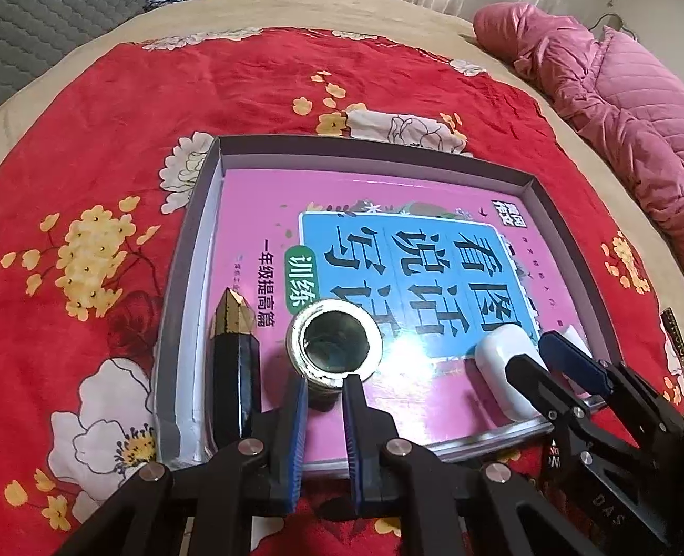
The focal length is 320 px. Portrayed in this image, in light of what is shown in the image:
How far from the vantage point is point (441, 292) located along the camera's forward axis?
209mm

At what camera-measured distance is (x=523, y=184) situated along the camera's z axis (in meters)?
0.286

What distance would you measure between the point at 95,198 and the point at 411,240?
25.0 centimetres

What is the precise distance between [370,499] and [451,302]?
0.163 metres

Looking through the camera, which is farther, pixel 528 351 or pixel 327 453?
pixel 528 351

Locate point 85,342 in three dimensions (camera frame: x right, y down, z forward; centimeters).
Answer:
(-15.4, 3.6, 14.7)

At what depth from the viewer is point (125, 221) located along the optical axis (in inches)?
7.70

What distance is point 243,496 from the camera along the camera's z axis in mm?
59

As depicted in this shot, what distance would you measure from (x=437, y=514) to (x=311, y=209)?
20.8 centimetres

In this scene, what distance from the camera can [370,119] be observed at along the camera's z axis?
29.5 centimetres

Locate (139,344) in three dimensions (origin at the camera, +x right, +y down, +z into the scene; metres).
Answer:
(-0.112, 0.035, 0.151)

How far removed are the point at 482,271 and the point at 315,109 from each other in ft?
0.747

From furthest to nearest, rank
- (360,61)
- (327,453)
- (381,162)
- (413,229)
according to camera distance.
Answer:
(360,61) > (381,162) > (413,229) > (327,453)

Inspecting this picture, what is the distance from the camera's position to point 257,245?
20.4 cm

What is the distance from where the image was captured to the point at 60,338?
0.464 feet

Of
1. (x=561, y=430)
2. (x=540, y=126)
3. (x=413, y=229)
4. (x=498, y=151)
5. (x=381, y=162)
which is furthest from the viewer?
(x=540, y=126)

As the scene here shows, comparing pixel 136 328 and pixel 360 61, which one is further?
pixel 360 61

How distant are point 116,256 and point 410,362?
20.6 centimetres

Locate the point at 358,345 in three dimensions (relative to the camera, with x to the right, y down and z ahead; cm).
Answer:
(0.8, 3.2, 15.1)

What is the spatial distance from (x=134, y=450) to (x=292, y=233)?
165 millimetres

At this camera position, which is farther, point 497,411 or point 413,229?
point 413,229

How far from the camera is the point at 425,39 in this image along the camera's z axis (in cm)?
65.2

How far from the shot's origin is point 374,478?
0.065 meters
